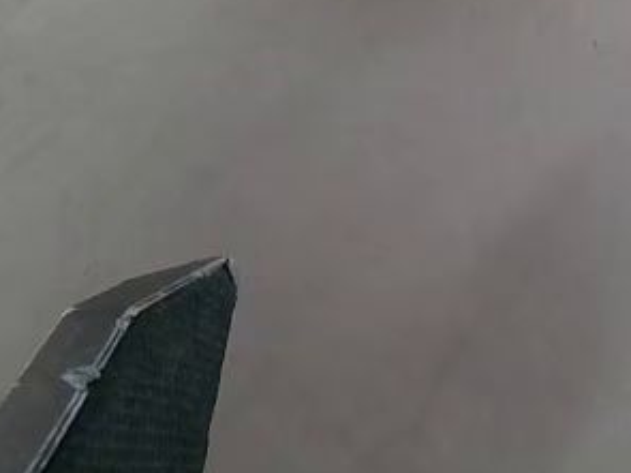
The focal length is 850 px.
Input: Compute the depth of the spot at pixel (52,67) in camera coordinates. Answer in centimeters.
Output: ~19.3 cm.
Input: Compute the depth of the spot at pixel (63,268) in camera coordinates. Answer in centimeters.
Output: ~16.6 cm.
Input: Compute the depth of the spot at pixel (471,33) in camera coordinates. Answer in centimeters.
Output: ~19.6 cm.
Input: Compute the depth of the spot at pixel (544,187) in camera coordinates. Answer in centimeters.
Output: ~17.2 cm.
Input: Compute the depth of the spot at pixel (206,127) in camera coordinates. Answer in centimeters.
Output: ~18.2 cm.
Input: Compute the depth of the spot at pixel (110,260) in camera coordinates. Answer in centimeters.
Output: ~16.6 cm.
